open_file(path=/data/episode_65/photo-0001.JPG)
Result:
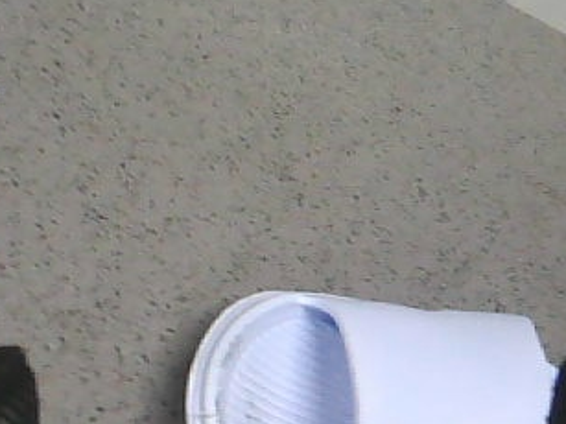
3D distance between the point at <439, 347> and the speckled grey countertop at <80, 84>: 17.7 centimeters.
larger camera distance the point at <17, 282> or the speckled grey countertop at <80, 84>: The speckled grey countertop at <80, 84>.
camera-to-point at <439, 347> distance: 32.4 centimeters.
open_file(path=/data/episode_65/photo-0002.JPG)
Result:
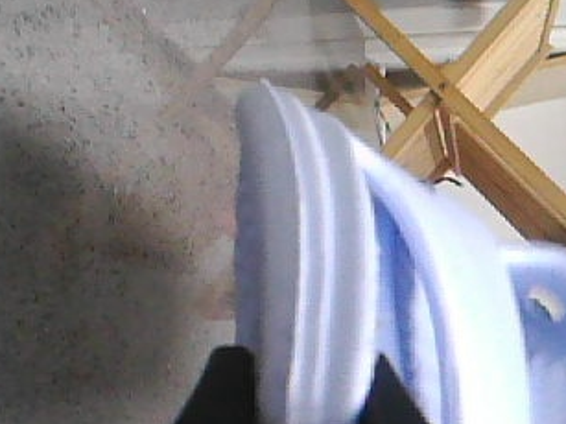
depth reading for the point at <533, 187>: 87.1 centimeters.
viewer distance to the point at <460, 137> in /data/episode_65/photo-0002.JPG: 96.4 centimeters.
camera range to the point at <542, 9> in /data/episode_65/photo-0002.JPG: 105.2 centimeters.
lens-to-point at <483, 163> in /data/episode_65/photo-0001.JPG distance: 48.4 centimeters.
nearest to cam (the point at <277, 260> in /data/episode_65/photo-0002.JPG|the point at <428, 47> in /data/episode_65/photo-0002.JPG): The point at <277, 260> in /data/episode_65/photo-0002.JPG.
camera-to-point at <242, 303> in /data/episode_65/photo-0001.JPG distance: 32.5 centimeters.
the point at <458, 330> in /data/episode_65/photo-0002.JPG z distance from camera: 14.9 centimeters.
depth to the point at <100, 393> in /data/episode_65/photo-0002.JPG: 39.7 centimeters.
